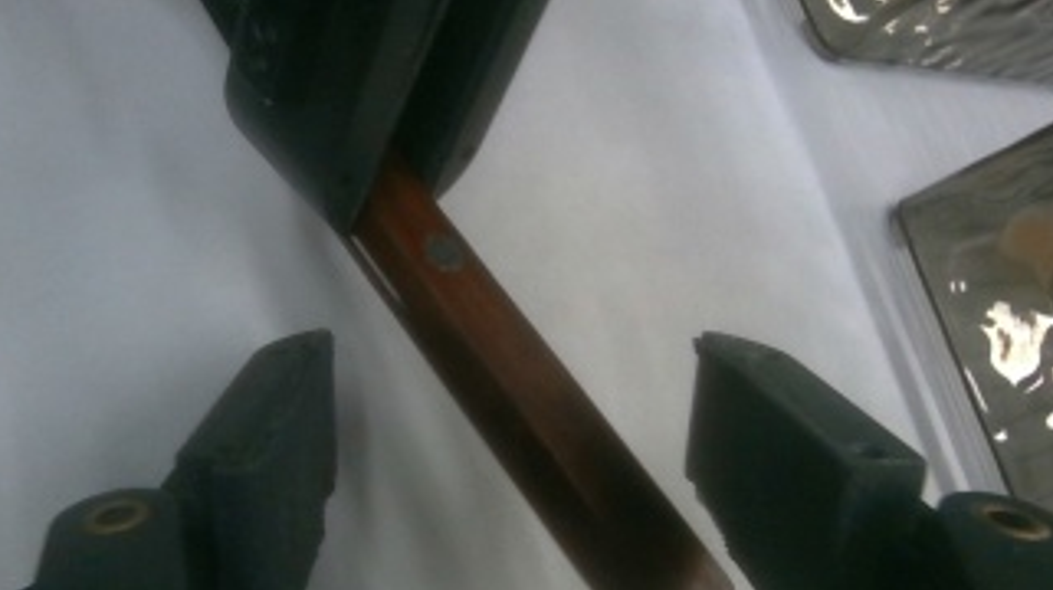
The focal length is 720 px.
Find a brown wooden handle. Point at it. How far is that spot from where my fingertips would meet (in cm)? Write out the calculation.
Where the fingertips would meet: at (504, 389), depth ≈ 11.2 cm
Brown wooden handle: at (624, 539), depth ≈ 8.7 cm
Ahead = object depth - fingertip depth = 8.7 - 11.2 = -2.5 cm
Right of the fingertips ≈ 1.3 cm
Down from the fingertips ≈ 1.7 cm
Straight-line distance = √(ahead² + right² + down²) = √((-2.5)² + 1.3² + 1.7²) = 3.3 cm
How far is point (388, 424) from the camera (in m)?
0.123
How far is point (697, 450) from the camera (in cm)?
9.6
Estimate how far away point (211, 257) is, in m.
0.118
